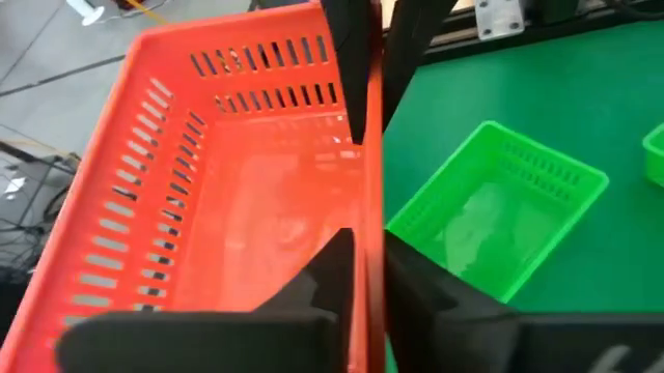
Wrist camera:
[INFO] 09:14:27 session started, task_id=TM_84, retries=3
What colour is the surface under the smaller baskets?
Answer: Green
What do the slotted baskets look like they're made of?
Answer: Plastic
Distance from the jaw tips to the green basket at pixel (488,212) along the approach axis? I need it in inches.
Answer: 8.2
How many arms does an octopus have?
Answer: An octopus has eight arms.
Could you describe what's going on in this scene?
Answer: A dark gripper is at the rim of a large orange-red basket with slotted sides, which is tilted and fills much of the left of the view. Beyond it, a bright green basket sits on a green surface, with part of another at the right edge. A grey floor with some cables shows on the left.
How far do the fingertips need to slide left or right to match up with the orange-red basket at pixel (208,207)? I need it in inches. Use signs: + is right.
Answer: -3.5
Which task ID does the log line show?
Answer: TM_84
